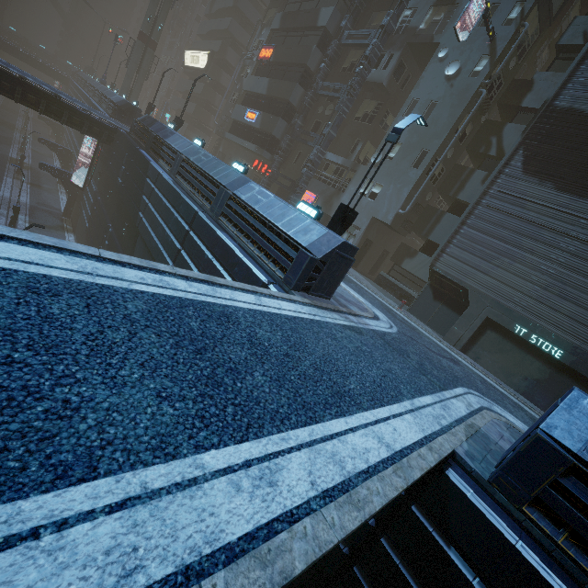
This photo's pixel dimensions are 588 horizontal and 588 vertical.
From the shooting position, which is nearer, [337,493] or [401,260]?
[337,493]

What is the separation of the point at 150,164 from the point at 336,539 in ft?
66.3

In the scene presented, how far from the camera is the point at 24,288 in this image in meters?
3.25

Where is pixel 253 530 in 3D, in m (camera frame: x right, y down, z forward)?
(-0.32, 1.87, 2.33)

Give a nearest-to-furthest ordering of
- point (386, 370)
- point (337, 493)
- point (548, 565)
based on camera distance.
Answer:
point (337, 493) < point (548, 565) < point (386, 370)

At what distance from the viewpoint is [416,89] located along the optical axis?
2072 centimetres

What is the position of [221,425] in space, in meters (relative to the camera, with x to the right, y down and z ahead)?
(-0.74, 1.36, 3.03)

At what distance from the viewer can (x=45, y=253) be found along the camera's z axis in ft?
13.3

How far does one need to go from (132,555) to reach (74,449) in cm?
83

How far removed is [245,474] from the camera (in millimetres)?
2686

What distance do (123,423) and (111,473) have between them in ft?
1.46

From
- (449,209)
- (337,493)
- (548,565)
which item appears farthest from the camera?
(449,209)

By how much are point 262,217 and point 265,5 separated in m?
50.1

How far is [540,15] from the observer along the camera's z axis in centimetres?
1755

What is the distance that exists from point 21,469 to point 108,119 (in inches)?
1200

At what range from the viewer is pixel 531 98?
680 inches

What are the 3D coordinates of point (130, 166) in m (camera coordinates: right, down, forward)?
(-11.44, -8.87, 20.50)

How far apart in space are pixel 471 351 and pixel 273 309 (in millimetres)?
12728

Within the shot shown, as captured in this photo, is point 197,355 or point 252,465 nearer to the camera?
point 252,465

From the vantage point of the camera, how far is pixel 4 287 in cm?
311

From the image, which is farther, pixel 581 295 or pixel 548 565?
pixel 581 295

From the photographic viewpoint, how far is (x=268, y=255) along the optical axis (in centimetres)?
984

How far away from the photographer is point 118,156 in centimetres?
2298
